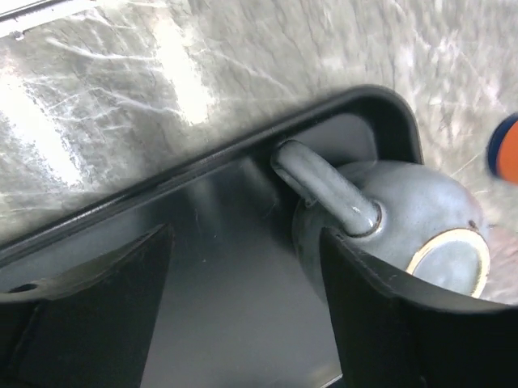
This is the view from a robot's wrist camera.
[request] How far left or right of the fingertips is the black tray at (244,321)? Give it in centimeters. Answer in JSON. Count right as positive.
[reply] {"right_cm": -0.4}
